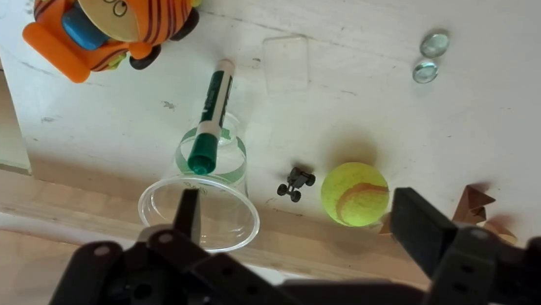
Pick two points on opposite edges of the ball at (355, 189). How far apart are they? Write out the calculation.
Real size ≈ 6.0 cm
Endpoints: (355, 162), (355, 226)
Size in pixels = 226 − 162 = 64 px
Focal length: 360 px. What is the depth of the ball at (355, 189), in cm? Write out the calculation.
Distance from the camera = focal length × real size / size in pixels = 360 × 6.0 / 64 = 33.8 cm
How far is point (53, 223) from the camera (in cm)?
37.6
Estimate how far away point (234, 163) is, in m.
0.36
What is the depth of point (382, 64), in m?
0.29
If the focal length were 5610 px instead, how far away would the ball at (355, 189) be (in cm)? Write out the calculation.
Distance from the camera = focal length × real size / size in pixels = 5610 × 6.0 / 64 = 525.9 cm
